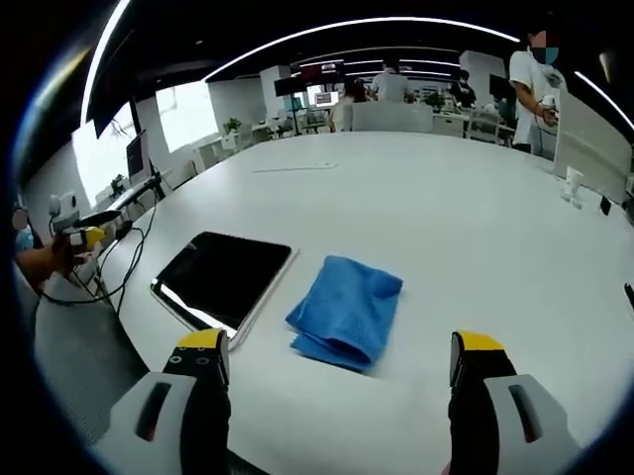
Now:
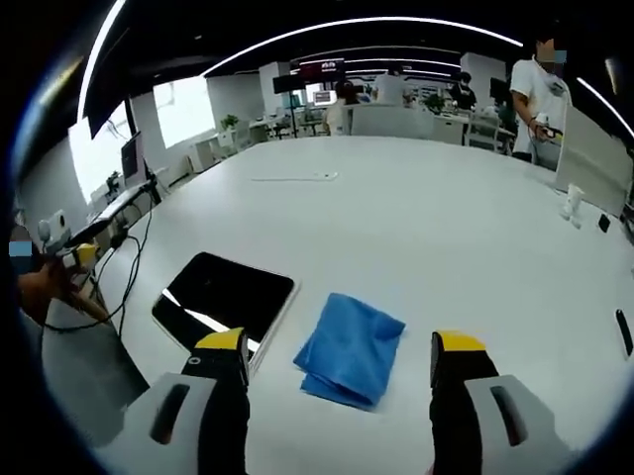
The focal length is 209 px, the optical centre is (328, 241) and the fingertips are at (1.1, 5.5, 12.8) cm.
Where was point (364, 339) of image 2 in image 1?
[361, 298]
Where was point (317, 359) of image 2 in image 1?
[311, 318]
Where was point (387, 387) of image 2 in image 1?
[386, 344]
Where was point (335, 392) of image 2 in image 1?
[328, 352]
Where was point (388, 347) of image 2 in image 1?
[387, 305]
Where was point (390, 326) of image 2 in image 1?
[389, 284]
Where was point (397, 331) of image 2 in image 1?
[395, 289]
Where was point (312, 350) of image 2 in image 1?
[306, 308]
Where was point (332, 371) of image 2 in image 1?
[326, 329]
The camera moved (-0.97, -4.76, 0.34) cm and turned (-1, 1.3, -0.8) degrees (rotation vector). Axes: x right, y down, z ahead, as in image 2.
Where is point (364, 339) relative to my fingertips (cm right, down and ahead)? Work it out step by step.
Match in image 1: (361, 298)
Lens distortion: too large to triangulate
Depth ≈ 18.2 cm
Right of the camera ≈ 3.5 cm
Down from the camera ≈ 9.4 cm
Offset = (right, down, depth) − fingertips = (3.5, 9.4, 18.2) − (1.1, 5.5, 12.8) = (2.4, 3.9, 5.4) cm
If I closed now, would that point be between the fingertips? no
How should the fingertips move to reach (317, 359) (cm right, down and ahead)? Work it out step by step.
Match in image 1: (311, 318)
Lens distortion: too large to triangulate
Depth ≈ 17.5 cm
Right of the camera ≈ -1.0 cm
Down from the camera ≈ 11.2 cm
Offset = (right, down, depth) − fingertips = (-1.0, 11.2, 17.5) − (1.1, 5.5, 12.8) = (-2.1, 5.7, 4.7) cm
If I closed now, would that point be between the fingertips? no
